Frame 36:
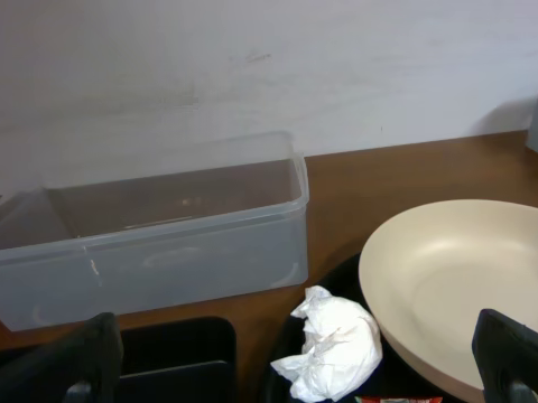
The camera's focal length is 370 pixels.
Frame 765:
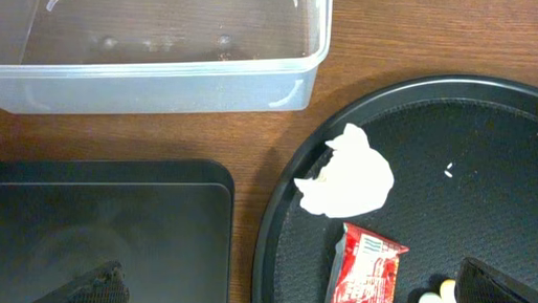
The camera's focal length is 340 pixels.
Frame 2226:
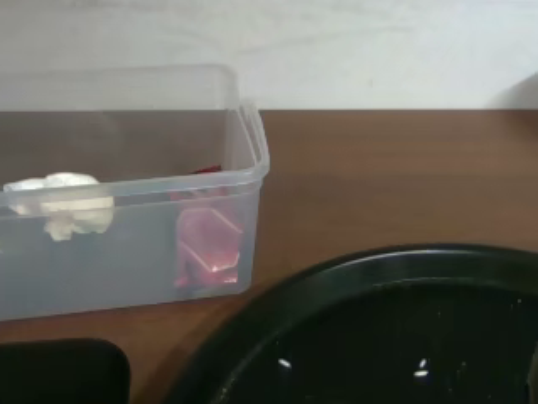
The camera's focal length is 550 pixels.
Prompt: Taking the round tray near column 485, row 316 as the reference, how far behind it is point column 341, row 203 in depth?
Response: about 114 millimeters

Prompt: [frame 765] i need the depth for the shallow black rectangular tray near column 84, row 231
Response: about 303 millimeters

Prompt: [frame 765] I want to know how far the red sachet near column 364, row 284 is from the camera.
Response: about 255 millimeters

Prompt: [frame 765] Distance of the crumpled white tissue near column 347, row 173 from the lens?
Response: about 252 millimeters

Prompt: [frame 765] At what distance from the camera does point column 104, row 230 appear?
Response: about 301 millimeters

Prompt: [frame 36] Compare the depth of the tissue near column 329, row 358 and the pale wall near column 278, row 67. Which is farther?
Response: the pale wall

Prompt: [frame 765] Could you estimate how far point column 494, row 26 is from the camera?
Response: about 343 millimeters

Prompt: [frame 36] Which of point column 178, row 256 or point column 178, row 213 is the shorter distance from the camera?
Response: point column 178, row 256

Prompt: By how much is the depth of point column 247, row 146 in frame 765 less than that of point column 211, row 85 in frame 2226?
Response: 129 millimeters

